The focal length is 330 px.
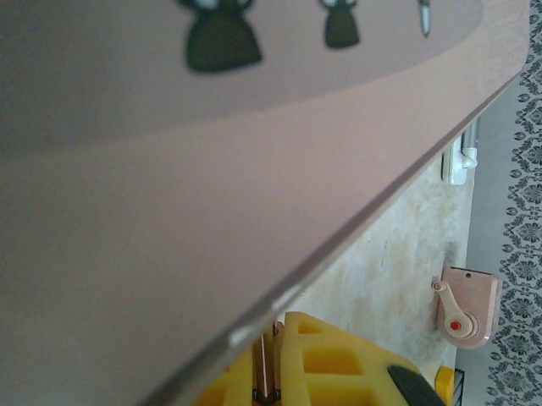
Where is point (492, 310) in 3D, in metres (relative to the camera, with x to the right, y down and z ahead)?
(0.247, 0.114, 0.359)

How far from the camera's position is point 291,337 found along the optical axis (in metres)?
0.074

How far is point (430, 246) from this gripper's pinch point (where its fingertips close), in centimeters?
31.4

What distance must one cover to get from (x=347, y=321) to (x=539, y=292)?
45.7cm

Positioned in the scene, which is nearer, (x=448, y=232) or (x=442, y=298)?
(x=442, y=298)

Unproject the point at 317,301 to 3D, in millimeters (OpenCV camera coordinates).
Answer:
(30, 55, 192)

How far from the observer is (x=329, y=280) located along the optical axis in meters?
0.200

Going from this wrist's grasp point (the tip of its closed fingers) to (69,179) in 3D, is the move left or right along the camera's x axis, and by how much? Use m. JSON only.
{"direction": "left", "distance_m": 0.026}

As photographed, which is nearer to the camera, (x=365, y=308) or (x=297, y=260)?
(x=297, y=260)

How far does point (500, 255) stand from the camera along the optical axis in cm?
53.2

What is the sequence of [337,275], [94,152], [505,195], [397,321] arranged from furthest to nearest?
1. [505,195]
2. [397,321]
3. [337,275]
4. [94,152]

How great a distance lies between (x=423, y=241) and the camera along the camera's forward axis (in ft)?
1.089

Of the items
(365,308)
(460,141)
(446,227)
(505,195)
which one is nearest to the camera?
(365,308)

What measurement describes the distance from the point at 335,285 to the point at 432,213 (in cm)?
19.8

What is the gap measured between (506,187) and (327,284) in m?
0.485

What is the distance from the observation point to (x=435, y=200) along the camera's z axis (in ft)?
1.158

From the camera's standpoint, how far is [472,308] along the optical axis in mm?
366

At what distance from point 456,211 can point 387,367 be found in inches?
17.01

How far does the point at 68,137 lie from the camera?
0.043 metres

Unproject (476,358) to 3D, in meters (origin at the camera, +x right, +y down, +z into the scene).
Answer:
(0.354, 0.256, 0.552)

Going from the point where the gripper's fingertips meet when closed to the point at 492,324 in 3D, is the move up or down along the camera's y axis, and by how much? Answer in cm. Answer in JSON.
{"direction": "down", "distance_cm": 9.8}

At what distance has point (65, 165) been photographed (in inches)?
1.68

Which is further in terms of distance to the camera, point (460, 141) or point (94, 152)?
point (460, 141)

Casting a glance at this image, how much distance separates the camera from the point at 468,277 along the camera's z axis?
381mm

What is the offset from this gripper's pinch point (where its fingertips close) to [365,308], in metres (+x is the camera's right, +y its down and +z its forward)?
(0.072, 0.041, 0.149)

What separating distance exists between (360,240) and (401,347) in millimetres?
152

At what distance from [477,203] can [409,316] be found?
1.096ft
